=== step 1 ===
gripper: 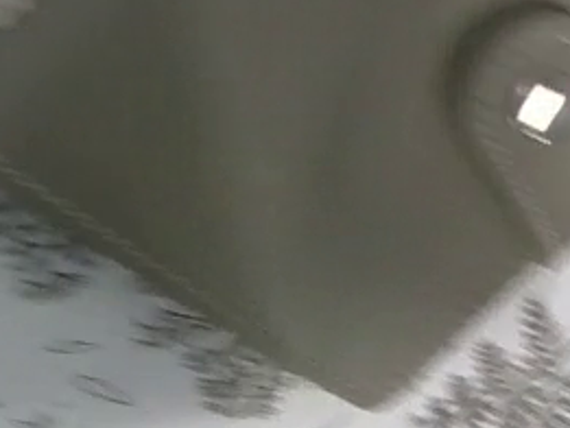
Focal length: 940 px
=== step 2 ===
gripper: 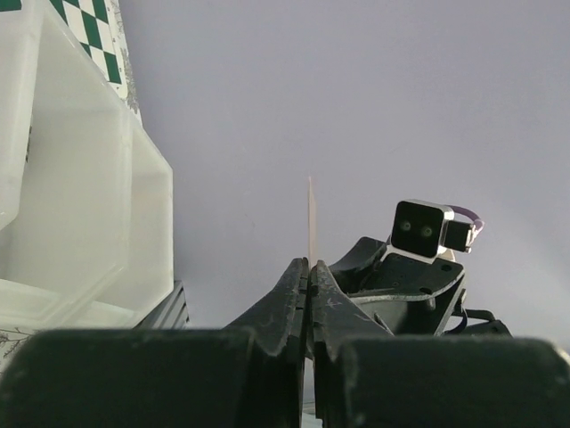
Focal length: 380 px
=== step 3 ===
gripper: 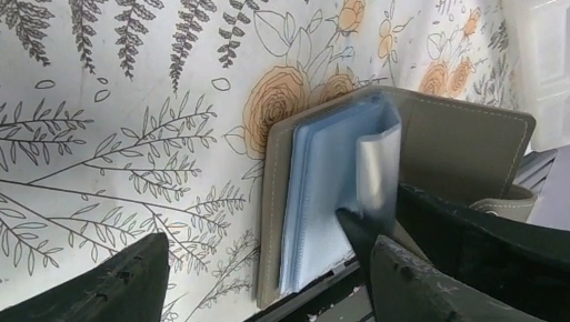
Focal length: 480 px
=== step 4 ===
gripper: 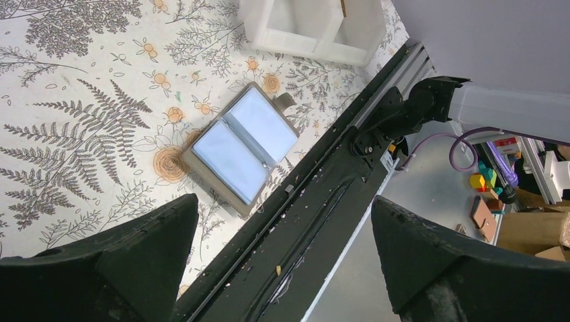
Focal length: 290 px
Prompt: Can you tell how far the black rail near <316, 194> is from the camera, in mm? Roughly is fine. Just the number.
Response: 440

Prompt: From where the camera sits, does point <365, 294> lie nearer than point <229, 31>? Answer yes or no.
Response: No

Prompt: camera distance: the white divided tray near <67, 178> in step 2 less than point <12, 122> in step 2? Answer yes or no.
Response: No

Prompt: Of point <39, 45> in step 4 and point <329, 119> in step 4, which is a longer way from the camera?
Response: point <329, 119> in step 4

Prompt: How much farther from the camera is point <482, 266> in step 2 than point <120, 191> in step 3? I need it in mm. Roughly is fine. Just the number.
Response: 538

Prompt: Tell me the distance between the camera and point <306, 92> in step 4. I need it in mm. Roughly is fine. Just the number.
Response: 461

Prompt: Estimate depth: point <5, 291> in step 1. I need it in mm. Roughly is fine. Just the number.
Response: 140

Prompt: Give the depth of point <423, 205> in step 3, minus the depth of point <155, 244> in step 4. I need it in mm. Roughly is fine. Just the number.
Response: 134

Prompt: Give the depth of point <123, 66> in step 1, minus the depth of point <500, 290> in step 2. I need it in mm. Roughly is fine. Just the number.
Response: -574

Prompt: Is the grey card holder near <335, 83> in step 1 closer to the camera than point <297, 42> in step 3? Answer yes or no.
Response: Yes

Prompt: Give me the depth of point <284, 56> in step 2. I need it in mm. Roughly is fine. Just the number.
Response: 607

